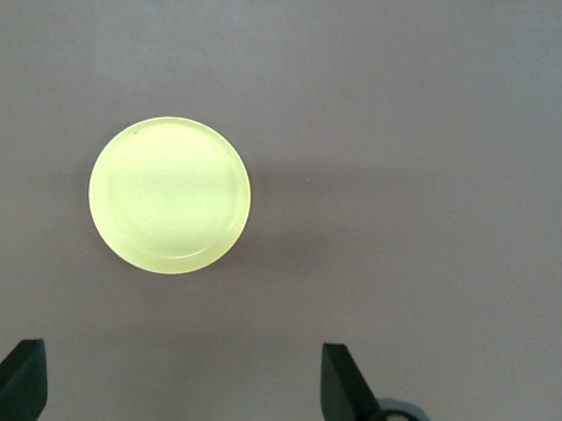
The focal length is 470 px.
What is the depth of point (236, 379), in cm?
60.4
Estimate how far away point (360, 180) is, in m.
0.561
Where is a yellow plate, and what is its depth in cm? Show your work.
Location: (168, 183)
Edges: (89, 195), (250, 195)
Size in pixels = 250 - 89 = 161 px
Real size: about 18.7 cm
Depth = focal length * real size / size in pixels = 470 * 18.7 / 161 = 54.6 cm
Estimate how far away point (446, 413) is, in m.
0.617
